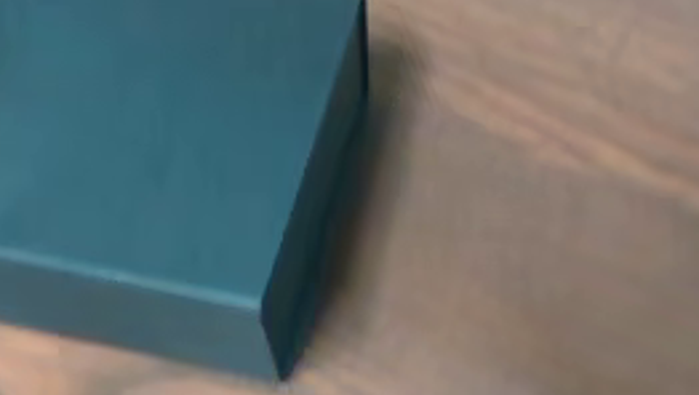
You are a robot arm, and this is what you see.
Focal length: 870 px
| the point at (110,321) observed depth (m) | 0.38 |
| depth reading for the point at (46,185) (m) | 0.37 |
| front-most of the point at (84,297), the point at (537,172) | point at (84,297) |
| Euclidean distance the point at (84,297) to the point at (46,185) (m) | 0.05 |
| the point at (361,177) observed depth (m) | 0.47 |
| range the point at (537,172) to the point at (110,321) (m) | 0.23 |
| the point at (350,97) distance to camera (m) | 0.44 |
